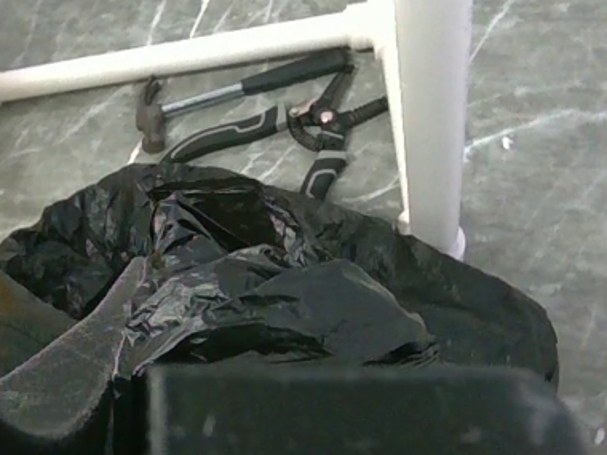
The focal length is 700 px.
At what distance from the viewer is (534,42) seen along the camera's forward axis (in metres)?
0.517

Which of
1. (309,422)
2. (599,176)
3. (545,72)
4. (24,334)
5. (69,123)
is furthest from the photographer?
(69,123)

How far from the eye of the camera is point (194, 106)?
52.8 centimetres

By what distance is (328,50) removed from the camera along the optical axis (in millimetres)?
528

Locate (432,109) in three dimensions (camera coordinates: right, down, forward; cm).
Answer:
(4.8, -4.6, 27.7)

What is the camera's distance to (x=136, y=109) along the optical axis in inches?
20.87

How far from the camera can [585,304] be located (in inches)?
17.11

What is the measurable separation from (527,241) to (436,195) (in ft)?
0.444

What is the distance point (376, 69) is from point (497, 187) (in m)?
0.126

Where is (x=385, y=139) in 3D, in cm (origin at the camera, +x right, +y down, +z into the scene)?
(5.6, -6.2, 49.9)

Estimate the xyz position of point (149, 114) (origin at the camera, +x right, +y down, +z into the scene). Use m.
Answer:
(-0.120, -0.088, 0.525)

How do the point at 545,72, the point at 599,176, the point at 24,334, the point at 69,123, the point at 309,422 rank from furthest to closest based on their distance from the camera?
the point at 69,123 → the point at 545,72 → the point at 599,176 → the point at 24,334 → the point at 309,422

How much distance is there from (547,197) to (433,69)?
23.8cm

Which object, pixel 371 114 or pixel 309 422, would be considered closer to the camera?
pixel 309 422

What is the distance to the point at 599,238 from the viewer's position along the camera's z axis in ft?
1.478

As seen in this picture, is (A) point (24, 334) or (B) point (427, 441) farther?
(A) point (24, 334)

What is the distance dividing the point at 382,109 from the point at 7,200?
0.978 ft

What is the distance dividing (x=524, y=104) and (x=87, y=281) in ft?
1.070

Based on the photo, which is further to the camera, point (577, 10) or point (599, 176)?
point (577, 10)

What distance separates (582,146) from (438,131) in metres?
0.223

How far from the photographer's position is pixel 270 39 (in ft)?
1.718

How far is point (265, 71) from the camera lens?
529mm

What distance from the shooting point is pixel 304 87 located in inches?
20.75
